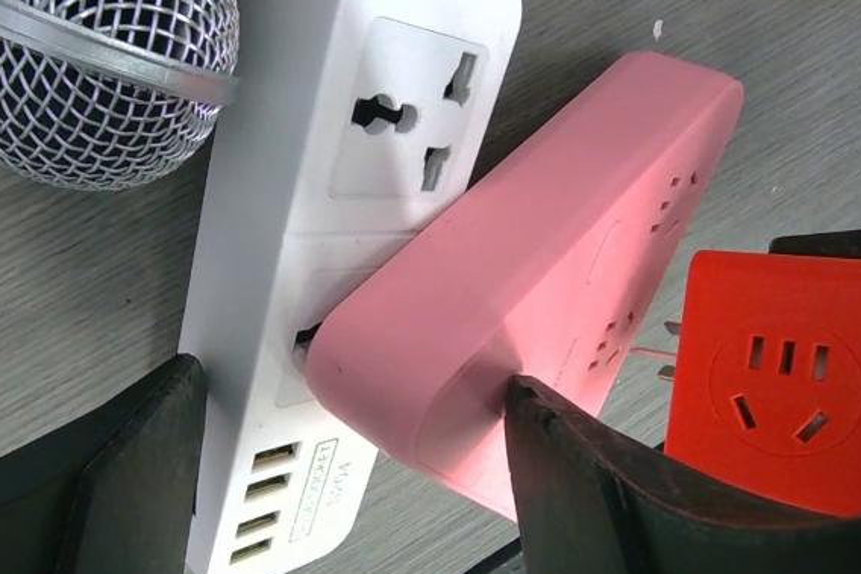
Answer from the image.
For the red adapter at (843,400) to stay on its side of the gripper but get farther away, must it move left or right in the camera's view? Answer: right
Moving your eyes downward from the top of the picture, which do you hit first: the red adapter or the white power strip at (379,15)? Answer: the white power strip
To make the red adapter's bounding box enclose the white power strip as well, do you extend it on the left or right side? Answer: left
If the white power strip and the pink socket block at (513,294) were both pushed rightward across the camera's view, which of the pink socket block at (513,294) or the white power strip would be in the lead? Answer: the pink socket block
